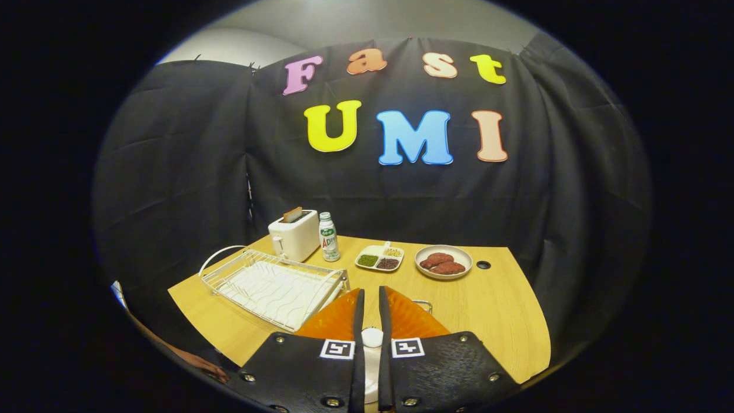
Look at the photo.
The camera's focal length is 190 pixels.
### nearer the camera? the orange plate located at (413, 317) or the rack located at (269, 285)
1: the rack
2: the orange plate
2

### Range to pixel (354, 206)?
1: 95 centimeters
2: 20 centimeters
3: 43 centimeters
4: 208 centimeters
1

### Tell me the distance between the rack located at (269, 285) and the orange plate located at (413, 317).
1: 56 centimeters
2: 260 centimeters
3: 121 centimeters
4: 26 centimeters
1

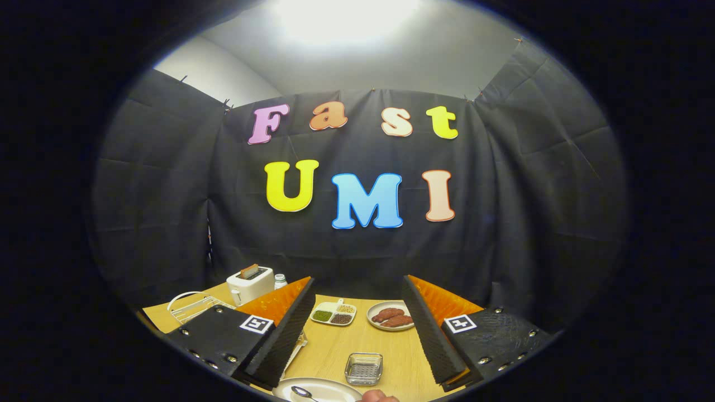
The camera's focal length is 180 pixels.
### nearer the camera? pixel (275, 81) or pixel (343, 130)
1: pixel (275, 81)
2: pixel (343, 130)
2

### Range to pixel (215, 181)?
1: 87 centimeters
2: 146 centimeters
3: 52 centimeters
1

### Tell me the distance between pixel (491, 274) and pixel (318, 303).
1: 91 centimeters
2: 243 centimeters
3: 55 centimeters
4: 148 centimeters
1

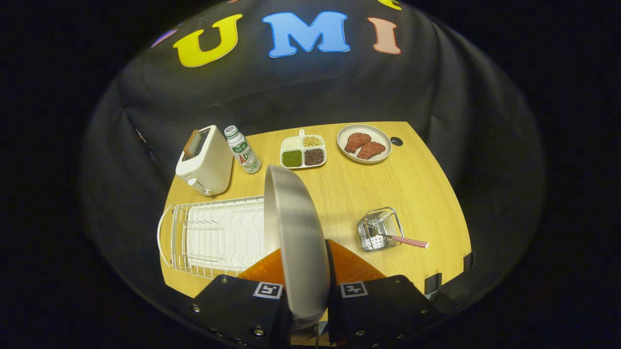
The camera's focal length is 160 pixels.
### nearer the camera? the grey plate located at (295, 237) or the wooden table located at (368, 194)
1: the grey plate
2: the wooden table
1

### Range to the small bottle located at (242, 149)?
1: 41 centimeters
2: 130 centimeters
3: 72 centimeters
1

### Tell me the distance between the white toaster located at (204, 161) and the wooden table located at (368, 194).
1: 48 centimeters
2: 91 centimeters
1

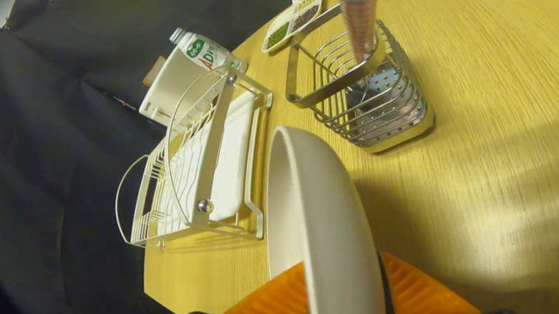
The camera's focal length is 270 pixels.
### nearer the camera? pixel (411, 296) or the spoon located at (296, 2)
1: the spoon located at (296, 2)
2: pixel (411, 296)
2

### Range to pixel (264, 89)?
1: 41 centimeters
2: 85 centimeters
1

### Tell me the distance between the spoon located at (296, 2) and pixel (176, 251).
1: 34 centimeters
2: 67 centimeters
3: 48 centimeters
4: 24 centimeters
2

